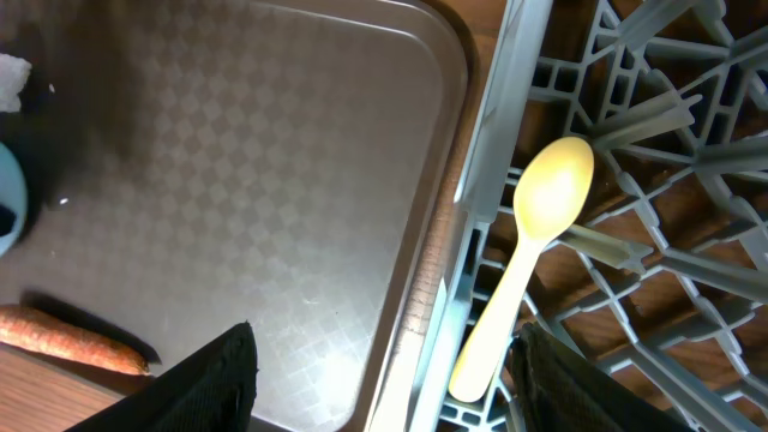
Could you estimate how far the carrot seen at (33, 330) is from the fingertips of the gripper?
approximately 0.308 meters
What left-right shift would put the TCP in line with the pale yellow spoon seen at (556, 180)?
right by 0.082 meters
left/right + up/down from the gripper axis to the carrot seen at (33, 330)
left by 0.247 meters; down by 0.117 meters
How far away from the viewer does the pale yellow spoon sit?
approximately 0.183 meters
